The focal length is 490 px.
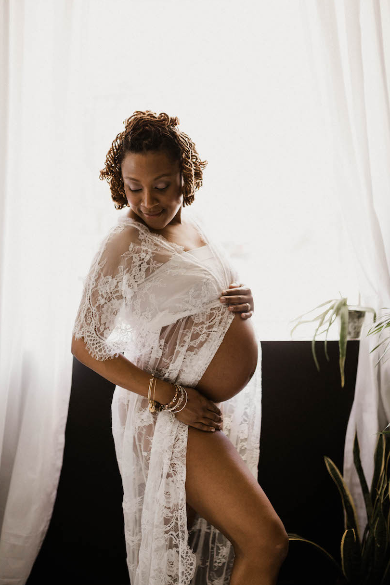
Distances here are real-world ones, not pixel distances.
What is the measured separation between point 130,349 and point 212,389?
26 cm

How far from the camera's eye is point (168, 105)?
217cm

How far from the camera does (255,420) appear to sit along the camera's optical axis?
1614 mm

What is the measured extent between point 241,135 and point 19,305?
120cm

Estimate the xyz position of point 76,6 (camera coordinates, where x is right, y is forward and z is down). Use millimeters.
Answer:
(-420, 1752, -1010)

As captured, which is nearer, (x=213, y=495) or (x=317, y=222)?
(x=213, y=495)

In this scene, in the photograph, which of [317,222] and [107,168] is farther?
[317,222]

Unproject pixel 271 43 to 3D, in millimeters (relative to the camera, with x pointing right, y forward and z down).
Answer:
(324, 2085, -1051)

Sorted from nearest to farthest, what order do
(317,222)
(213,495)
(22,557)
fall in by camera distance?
(213,495)
(22,557)
(317,222)

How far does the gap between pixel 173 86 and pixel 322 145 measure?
0.72 meters

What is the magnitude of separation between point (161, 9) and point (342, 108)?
93 cm

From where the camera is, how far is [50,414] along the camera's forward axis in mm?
1768

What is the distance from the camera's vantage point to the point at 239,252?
2.23m

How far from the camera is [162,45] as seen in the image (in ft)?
7.05

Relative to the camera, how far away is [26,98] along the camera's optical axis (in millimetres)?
1768

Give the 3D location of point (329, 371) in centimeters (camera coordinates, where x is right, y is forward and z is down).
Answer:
(54, 200, 32)

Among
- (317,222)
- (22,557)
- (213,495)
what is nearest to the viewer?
(213,495)

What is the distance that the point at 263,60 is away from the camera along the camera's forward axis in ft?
6.90

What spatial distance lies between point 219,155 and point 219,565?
161 centimetres

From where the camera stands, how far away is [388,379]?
1851 millimetres

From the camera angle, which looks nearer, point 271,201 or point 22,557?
point 22,557

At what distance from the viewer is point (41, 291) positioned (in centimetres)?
177

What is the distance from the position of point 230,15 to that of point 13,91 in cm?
100
